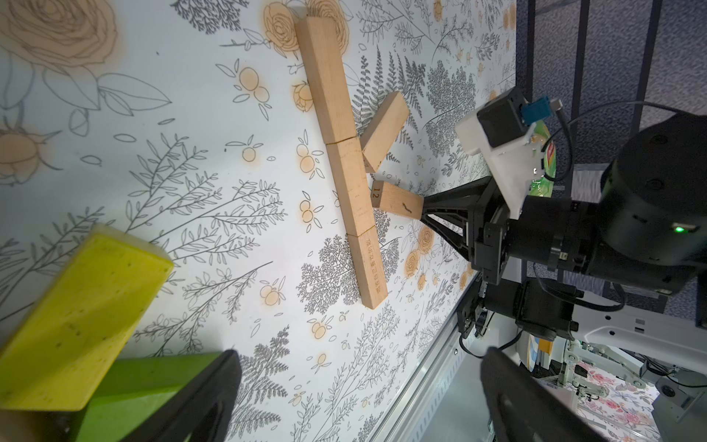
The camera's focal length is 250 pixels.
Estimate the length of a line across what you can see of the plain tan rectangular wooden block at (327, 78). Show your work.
Real size ~ 2.7 cm
Edges: (308, 82), (344, 75)
Size in pixels = sqrt((344 - 308)**2 + (82 - 75)**2) = 37 px
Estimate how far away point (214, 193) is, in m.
0.145
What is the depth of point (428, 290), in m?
0.343
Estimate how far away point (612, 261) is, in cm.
18.2
